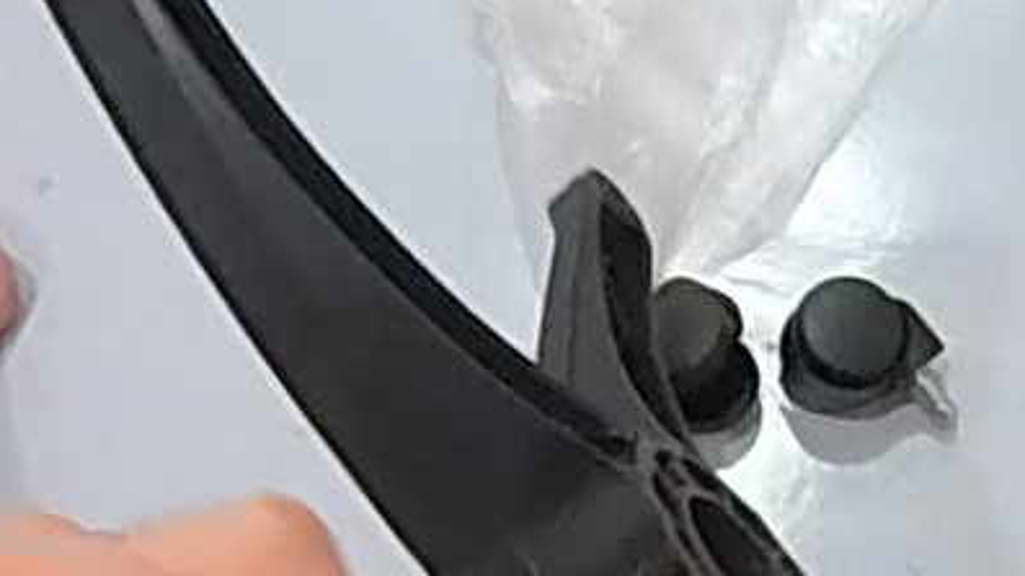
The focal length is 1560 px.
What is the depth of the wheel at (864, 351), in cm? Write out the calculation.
Edges: (776, 351), (945, 351)
True size ≈ 7.1 cm
Apparent size = 945 - 776 = 169 px
Distance = focal length × true size / apparent size = 1560 × 7.1 / 169 = 65.5 cm
